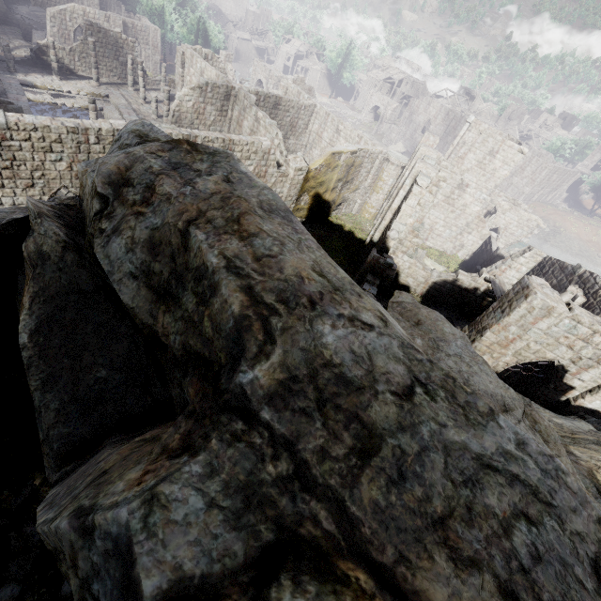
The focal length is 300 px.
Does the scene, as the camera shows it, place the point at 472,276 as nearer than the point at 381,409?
No

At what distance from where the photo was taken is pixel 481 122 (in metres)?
31.4

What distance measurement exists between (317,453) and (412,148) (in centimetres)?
7494

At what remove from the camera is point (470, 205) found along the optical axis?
26.6 metres

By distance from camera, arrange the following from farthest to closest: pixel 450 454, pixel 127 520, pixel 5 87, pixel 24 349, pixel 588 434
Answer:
1. pixel 5 87
2. pixel 588 434
3. pixel 24 349
4. pixel 450 454
5. pixel 127 520

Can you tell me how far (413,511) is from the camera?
3.43ft

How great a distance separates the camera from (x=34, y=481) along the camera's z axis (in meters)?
3.06

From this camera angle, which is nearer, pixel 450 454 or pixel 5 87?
pixel 450 454

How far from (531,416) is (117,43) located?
4801cm

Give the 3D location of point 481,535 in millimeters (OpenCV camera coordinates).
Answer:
(624, 813, 1038)

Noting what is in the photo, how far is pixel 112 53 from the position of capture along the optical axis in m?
33.6

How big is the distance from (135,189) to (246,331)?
4.68ft

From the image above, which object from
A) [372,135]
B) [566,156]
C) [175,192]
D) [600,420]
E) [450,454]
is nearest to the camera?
[450,454]

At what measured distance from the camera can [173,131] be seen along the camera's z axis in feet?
50.7

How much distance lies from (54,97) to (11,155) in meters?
23.9

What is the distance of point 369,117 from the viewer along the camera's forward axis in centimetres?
7119

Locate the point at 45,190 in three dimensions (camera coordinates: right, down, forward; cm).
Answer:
(-1181, -511, 1392)

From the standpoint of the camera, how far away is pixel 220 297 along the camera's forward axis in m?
1.42

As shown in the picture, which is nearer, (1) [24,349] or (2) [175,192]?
(2) [175,192]

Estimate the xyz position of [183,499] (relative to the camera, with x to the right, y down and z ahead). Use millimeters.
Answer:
(-362, 615, 931)

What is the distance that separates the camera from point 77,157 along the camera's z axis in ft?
44.9

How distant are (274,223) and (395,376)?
106 cm

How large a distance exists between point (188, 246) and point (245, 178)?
0.67 metres
